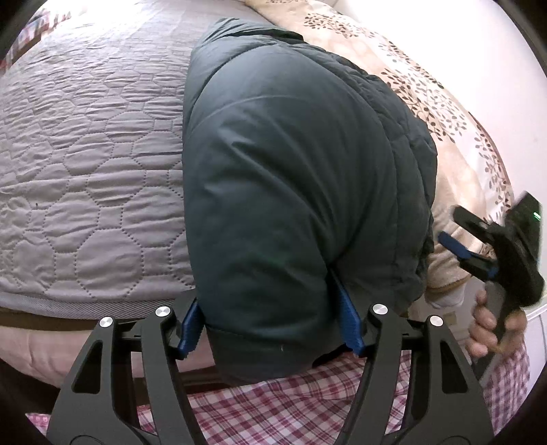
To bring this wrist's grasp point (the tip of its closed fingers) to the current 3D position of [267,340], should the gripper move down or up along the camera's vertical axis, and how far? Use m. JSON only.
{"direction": "down", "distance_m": 0.019}

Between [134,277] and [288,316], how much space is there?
0.345 ft

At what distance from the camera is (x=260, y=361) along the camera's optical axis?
3.34 inches

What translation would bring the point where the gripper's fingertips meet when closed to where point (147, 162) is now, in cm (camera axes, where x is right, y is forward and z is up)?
(-10.9, 2.7, 8.6)

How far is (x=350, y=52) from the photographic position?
53.9 cm

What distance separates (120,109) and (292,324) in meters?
0.261

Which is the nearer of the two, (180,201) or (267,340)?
(267,340)

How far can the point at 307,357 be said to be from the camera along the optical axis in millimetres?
91

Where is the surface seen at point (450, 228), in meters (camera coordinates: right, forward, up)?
(0.356, 0.300, -0.017)

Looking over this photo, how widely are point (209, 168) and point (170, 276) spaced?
87 millimetres

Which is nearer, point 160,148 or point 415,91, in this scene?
point 160,148

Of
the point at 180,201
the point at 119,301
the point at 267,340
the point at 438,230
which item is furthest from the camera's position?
the point at 438,230

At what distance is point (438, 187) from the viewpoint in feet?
1.077

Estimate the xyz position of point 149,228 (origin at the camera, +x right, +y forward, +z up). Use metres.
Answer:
(-0.089, 0.136, -0.006)

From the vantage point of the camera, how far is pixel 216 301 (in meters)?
0.085

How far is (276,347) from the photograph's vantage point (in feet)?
0.272

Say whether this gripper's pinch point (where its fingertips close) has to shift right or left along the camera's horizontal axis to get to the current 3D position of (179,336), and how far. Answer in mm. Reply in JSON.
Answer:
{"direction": "left", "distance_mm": 34}

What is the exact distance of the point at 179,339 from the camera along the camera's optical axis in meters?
0.063

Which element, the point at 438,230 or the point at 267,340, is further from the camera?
the point at 438,230

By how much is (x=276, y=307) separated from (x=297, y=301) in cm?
1.0

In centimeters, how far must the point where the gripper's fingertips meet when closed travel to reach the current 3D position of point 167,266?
7.3

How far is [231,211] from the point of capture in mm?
85

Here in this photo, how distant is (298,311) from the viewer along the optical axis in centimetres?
8.7

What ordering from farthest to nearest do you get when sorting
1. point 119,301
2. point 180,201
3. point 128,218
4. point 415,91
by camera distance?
point 415,91, point 180,201, point 128,218, point 119,301

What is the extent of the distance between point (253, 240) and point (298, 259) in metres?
0.021

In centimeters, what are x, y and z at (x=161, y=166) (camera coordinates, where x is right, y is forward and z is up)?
(-9.6, 16.2, 4.7)

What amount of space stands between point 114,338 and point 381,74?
84.7 centimetres
